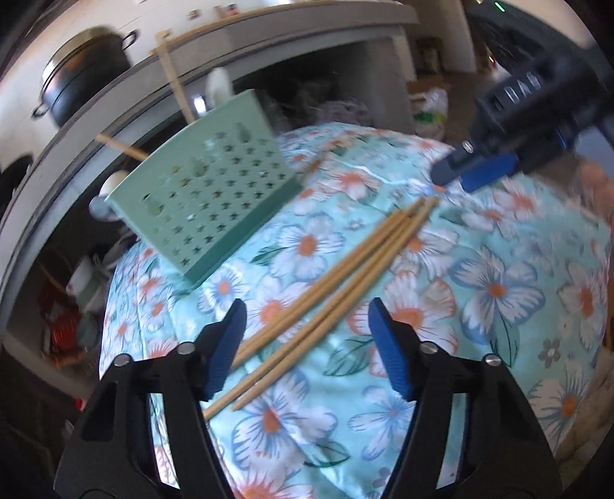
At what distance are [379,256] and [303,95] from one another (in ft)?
2.215

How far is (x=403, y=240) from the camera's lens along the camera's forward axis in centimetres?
17.4

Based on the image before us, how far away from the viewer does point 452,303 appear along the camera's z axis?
0.125 m

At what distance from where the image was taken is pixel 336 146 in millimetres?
329

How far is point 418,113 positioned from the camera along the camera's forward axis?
2.414ft

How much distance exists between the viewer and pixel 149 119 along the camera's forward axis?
0.299m

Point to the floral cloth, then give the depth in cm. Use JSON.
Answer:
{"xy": [498, 287], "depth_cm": 12.0}

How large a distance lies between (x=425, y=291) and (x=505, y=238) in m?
0.094

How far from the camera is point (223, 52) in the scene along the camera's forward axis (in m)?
0.278

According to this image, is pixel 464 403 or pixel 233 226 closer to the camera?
pixel 464 403

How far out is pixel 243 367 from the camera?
0.499 feet

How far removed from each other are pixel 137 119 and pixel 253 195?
11.09 inches

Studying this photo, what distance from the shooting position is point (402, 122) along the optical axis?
647 millimetres

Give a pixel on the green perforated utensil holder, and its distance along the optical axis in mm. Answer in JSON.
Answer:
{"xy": [207, 191], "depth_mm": 220}

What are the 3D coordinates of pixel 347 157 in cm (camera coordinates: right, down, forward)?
(5.3, -11.6, 29.9)

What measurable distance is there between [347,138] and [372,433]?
0.383m

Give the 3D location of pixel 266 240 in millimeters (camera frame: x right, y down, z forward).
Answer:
(-40, -3, 224)

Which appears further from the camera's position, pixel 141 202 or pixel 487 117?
pixel 141 202

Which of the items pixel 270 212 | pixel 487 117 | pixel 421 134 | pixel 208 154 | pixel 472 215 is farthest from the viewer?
pixel 421 134
